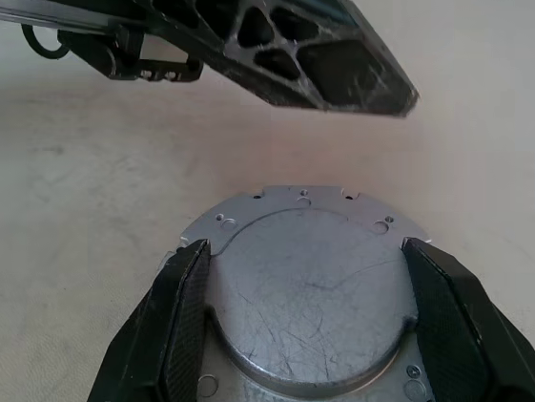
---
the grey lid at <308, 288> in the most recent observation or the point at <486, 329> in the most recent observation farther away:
the grey lid at <308, 288> in the most recent observation
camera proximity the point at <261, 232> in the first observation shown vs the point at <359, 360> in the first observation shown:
the point at <359, 360> in the first observation shown
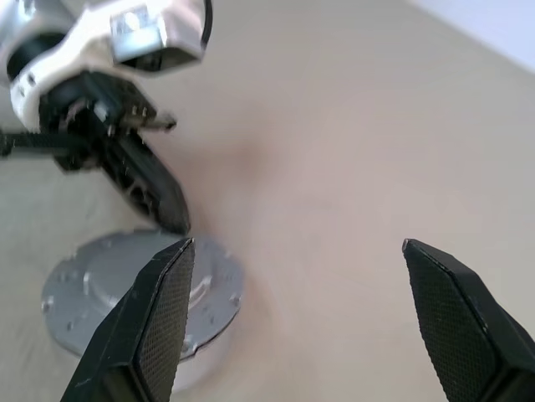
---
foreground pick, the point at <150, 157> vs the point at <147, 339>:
the point at <147, 339>
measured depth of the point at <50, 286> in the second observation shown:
13.7 cm
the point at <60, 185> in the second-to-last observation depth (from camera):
16.2 cm
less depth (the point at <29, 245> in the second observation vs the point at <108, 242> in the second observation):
the point at <108, 242> in the second observation
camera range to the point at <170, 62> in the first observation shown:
11.3 cm
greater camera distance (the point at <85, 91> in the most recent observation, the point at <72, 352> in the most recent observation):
the point at <85, 91> in the most recent observation
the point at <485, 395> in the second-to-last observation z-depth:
6.3 cm
